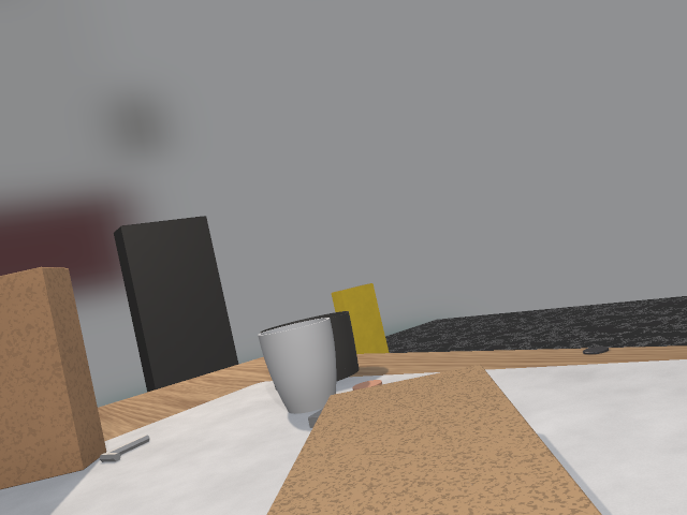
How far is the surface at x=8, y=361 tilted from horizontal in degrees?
approximately 90 deg
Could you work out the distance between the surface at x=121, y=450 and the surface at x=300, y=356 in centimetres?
approximately 19.2 cm
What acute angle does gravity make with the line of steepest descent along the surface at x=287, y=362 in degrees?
approximately 6 deg
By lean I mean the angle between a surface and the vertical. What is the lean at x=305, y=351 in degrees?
approximately 5 deg
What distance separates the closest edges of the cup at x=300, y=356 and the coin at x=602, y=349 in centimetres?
approximately 23.1 cm
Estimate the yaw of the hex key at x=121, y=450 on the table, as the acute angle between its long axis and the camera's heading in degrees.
approximately 29 deg
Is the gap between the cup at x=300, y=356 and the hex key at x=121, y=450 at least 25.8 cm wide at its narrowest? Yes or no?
no
